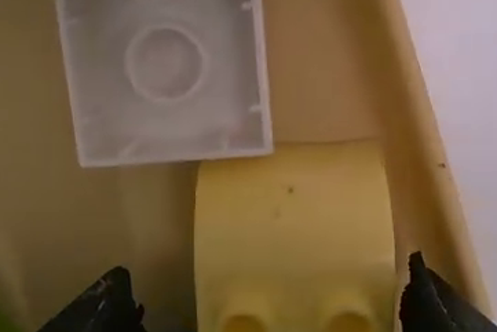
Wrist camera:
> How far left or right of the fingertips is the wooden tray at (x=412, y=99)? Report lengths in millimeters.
right 27
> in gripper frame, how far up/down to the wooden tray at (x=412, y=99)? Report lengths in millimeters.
up 30
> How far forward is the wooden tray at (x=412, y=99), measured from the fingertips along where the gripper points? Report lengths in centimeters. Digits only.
1.9
